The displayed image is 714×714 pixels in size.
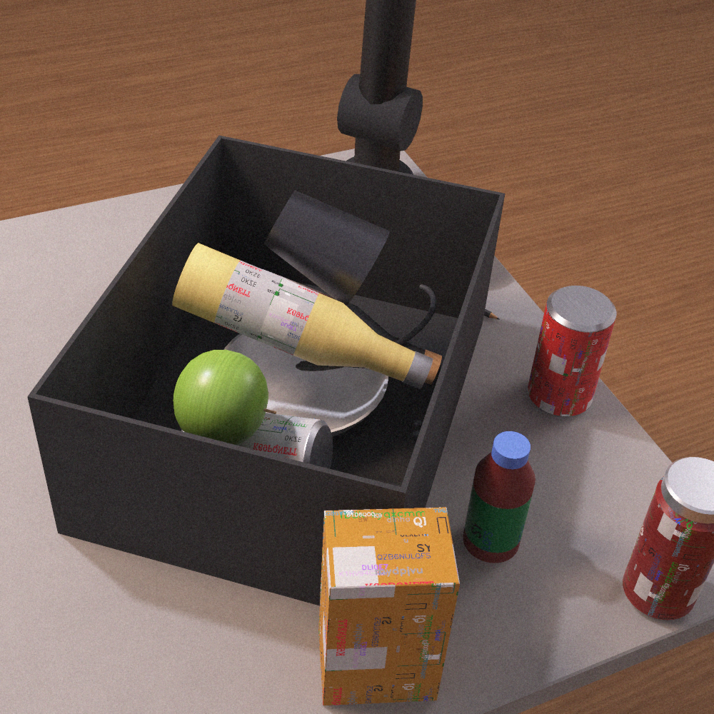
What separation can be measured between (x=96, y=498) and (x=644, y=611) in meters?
0.467

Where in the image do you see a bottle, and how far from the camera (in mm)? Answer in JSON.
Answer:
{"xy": [289, 317], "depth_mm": 931}

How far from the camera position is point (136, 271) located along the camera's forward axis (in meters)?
0.971

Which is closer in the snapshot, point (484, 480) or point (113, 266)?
point (484, 480)

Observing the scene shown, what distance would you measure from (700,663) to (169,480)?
3.807 ft

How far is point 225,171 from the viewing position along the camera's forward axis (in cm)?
113.6

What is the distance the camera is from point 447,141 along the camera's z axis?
2782 millimetres

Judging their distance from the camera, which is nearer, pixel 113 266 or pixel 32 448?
pixel 32 448

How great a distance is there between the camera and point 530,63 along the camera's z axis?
3.110m

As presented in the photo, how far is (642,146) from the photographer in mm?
2813

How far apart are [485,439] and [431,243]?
21.5 centimetres

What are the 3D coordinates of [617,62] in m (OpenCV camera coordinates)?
(0.756, -0.856, 3.143)

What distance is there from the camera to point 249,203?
115.6 centimetres

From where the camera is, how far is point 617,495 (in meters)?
1.010

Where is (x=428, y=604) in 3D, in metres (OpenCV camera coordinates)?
(0.050, 0.172, 0.754)

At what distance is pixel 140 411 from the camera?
3.455 ft

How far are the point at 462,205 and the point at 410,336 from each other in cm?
15.0

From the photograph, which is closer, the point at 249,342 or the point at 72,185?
the point at 249,342
